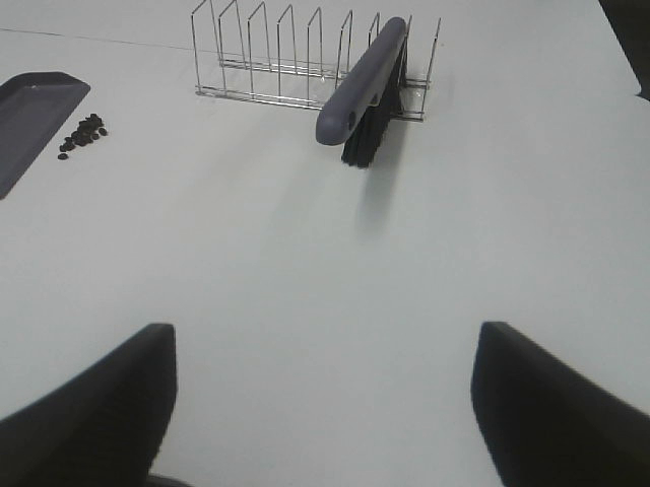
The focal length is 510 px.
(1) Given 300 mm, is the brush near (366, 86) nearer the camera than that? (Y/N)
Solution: N.
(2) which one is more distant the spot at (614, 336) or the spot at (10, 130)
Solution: The spot at (10, 130).
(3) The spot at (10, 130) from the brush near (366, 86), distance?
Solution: 432 mm.
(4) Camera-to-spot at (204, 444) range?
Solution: 355 mm.
